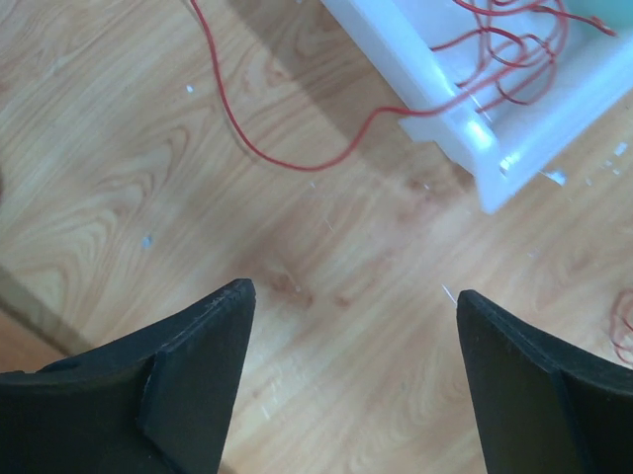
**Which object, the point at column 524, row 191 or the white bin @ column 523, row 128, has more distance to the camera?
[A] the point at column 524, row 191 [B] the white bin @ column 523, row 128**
A

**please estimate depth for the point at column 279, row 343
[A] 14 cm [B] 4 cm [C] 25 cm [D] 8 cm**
C

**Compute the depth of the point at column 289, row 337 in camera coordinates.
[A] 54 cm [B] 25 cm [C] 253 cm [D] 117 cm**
B

